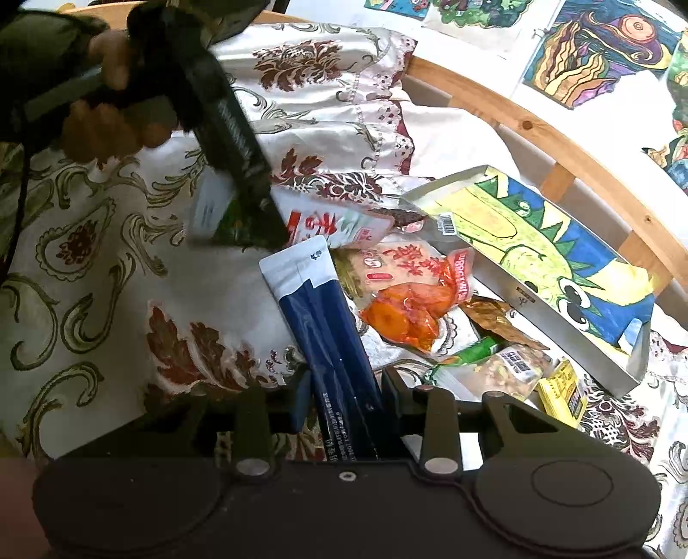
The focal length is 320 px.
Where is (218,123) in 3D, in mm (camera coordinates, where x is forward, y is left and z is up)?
(128, 61, 83)

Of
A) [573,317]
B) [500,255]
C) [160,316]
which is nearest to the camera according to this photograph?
[160,316]

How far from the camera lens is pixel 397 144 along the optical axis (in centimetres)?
45.9

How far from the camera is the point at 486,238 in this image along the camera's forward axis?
1.275 feet

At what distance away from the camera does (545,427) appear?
0.223 feet

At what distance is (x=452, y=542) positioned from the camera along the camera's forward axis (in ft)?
0.121

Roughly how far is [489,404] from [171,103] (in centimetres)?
19.8

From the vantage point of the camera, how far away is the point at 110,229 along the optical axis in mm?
174

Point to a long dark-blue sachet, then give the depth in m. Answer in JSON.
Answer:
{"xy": [331, 327], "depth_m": 0.152}

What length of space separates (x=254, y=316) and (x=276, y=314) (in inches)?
0.58

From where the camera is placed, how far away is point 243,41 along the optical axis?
36.3 cm

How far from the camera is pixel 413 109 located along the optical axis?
48.5cm

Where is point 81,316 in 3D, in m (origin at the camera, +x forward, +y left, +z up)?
(0.149, 0.165, -0.012)

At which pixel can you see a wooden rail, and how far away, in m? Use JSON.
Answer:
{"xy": [538, 129], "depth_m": 0.456}

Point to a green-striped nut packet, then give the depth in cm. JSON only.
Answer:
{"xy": [508, 366], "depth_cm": 17.4}

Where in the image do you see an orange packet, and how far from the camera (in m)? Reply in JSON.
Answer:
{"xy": [409, 310], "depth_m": 0.217}

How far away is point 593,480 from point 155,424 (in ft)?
0.334

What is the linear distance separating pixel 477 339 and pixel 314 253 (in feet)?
0.549

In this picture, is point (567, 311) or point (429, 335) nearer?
point (429, 335)

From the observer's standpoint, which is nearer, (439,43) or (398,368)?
(398,368)

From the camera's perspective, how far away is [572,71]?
0.394 m
